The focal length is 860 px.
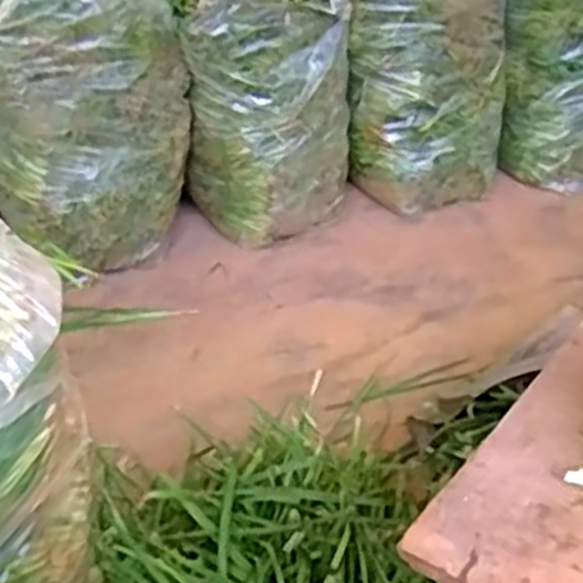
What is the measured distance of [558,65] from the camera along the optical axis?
1.621 metres

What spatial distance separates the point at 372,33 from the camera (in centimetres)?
151.6

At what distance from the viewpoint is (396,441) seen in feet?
3.867

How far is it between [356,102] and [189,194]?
353 millimetres

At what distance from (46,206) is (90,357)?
28.9 centimetres

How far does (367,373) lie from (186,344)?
287 mm

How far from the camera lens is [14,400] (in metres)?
0.576

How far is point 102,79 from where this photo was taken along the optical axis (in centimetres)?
136.4

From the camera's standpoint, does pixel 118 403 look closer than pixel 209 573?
No

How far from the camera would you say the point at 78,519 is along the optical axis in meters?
0.747

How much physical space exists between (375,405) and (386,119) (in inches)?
24.01

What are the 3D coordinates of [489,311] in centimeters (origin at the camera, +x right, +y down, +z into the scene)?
(31.8, 3.2, 139.8)

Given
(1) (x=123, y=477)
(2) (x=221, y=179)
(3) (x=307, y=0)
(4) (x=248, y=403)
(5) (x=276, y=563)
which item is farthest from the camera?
(2) (x=221, y=179)

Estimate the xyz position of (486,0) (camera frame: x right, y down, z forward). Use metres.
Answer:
(0.359, -0.536, 1.576)

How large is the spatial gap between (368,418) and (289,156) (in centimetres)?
51.7

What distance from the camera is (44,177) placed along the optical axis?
138.6 centimetres

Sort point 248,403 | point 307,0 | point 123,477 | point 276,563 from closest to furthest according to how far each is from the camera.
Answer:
point 276,563 < point 123,477 < point 248,403 < point 307,0

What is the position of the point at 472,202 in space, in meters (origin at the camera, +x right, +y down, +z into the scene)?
(0.356, -0.175, 1.700)

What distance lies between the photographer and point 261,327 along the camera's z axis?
4.545 feet

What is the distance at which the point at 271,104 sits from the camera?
1.439 m

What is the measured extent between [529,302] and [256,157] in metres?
0.517

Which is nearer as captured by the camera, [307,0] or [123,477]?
[123,477]
